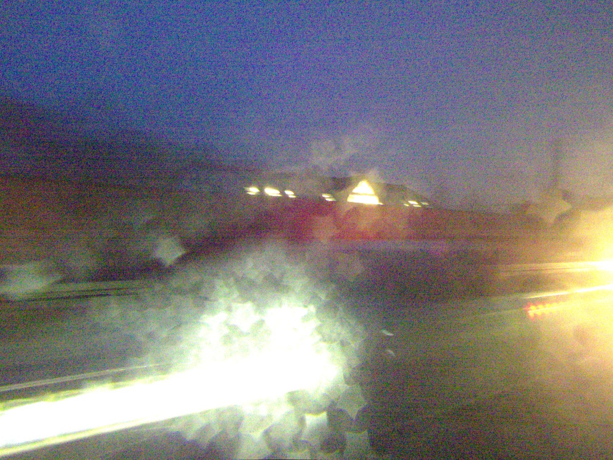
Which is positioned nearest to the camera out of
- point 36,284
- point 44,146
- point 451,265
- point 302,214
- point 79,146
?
point 451,265

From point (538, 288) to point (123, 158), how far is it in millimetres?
5756

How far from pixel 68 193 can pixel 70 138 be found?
79 centimetres

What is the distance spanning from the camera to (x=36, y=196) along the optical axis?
530 centimetres

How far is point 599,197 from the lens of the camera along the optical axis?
14855 mm

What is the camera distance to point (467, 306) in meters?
3.04

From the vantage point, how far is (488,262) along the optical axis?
11.2 feet

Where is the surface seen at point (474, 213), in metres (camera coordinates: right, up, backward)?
(4.87, 0.45, -11.25)

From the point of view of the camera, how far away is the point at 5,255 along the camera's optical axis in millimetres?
5094

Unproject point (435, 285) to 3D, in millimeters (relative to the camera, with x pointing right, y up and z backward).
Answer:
(1033, -428, -3105)

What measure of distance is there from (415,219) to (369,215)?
1626 mm

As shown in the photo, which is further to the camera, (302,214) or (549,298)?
(302,214)

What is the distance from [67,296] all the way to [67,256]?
3.86ft

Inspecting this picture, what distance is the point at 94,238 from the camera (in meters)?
5.74

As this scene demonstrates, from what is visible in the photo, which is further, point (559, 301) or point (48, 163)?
point (48, 163)

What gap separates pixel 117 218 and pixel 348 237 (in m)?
4.83

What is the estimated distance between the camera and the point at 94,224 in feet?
18.7

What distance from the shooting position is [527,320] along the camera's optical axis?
341 centimetres

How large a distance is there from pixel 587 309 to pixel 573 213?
11.3m

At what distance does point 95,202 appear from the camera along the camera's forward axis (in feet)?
18.8

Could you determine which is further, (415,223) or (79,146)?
(415,223)

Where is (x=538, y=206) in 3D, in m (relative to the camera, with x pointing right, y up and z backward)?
(7.04, 0.69, -11.92)

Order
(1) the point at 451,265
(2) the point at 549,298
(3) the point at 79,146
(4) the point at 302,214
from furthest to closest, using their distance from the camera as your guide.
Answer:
1. (4) the point at 302,214
2. (3) the point at 79,146
3. (2) the point at 549,298
4. (1) the point at 451,265
